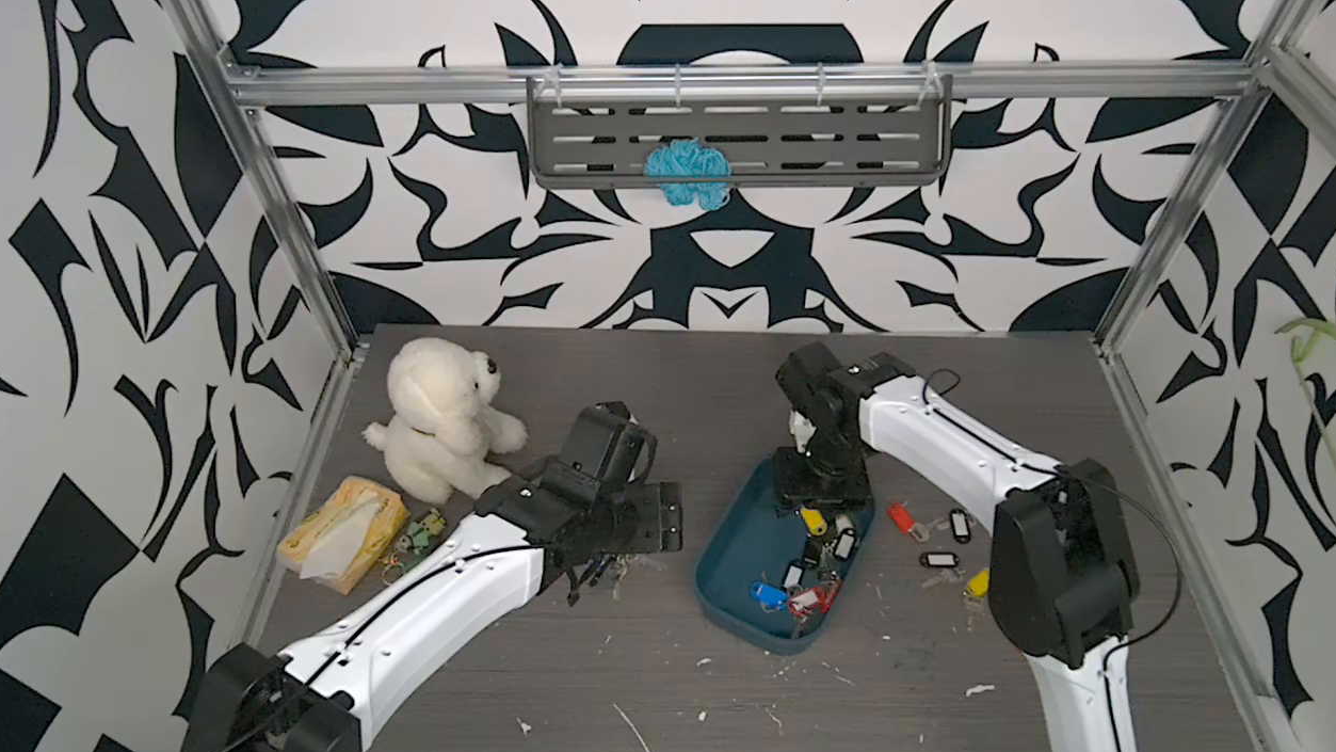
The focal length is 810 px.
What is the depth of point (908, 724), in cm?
87.1
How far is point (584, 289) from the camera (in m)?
1.195
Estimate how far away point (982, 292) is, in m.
1.214
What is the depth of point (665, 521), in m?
0.779
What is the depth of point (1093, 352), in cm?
124.0
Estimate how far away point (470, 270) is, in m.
1.168
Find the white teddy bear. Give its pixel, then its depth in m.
(443, 434), 0.923 m
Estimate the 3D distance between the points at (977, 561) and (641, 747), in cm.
45.9
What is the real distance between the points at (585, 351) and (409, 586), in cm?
76.2
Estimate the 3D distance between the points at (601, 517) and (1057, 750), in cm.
41.4
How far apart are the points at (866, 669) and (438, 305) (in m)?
0.795
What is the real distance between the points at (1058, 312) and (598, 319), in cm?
70.7
